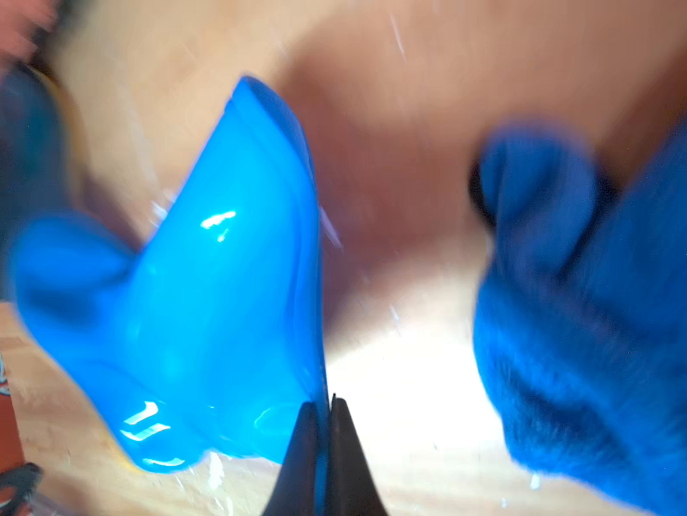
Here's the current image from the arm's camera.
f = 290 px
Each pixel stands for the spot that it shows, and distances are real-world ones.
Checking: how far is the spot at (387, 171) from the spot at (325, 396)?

The 3D distance between the spot at (387, 171) and the spot at (325, 396) comes to 12.1 cm.

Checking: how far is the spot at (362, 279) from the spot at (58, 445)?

The 3D distance between the spot at (362, 279) and the spot at (58, 445) comes to 60.3 cm.

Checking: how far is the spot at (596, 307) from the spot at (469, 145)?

The 3D distance between the spot at (596, 307) and the spot at (469, 145) comes to 8.4 cm.

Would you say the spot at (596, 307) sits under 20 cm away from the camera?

Yes.

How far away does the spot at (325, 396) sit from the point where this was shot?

Relative to the camera, the spot at (325, 396) sits at a depth of 8.6 cm.

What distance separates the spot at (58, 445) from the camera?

From the lens, the spot at (58, 445) is about 44.2 cm away.

